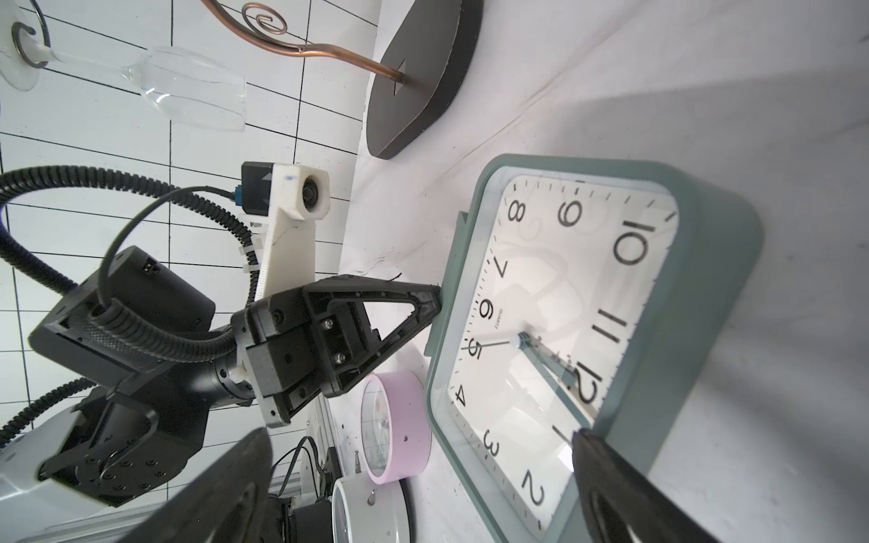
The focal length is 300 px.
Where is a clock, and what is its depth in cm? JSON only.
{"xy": [604, 255], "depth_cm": 10.7}
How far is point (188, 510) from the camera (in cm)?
6.4
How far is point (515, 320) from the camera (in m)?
0.140
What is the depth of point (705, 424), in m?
0.103
